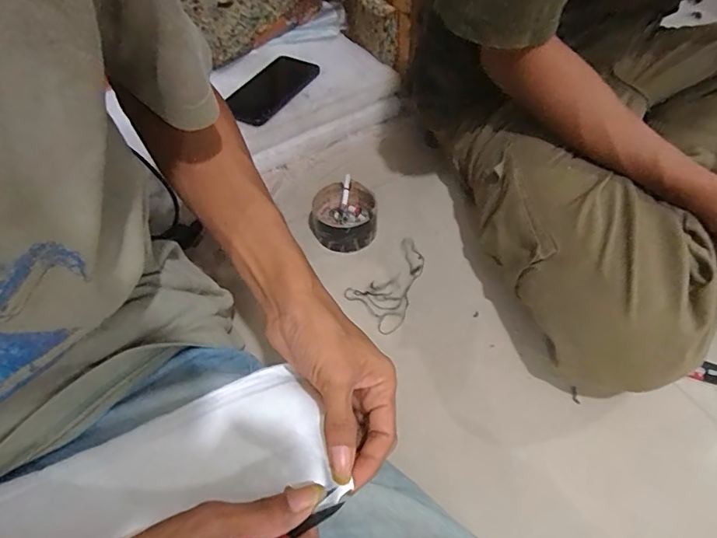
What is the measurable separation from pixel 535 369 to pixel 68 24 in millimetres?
479

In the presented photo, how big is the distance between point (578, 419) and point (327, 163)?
1.563ft

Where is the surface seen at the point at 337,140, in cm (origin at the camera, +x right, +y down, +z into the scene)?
(-3.4, -20.2, 74.0)

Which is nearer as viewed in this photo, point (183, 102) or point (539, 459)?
point (183, 102)

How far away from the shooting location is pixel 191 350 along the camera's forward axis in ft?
1.273

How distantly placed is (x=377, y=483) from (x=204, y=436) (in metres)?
0.130

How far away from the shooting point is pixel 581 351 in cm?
42.5

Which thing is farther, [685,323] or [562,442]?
[562,442]

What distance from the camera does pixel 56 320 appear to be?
0.278 m

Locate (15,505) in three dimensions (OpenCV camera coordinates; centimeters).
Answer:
(-22.6, 15.6, 31.1)

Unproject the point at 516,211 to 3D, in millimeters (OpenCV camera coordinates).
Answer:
(163, -59, 485)

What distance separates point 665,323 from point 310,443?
0.298m

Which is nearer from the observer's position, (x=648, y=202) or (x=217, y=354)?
(x=217, y=354)

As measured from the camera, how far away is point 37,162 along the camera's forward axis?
220 millimetres

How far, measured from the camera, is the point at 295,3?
856mm

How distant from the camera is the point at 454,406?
47.7 cm

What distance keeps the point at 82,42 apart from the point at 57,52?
0.012 meters

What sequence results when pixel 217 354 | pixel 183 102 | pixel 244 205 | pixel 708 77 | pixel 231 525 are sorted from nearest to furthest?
pixel 231 525 → pixel 183 102 → pixel 244 205 → pixel 217 354 → pixel 708 77

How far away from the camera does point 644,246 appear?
42.4 centimetres

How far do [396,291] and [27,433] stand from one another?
373mm

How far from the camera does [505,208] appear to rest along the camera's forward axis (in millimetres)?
499

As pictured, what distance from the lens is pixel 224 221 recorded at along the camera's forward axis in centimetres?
36.4

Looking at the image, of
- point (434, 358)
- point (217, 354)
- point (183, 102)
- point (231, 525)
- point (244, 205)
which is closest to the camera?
point (231, 525)
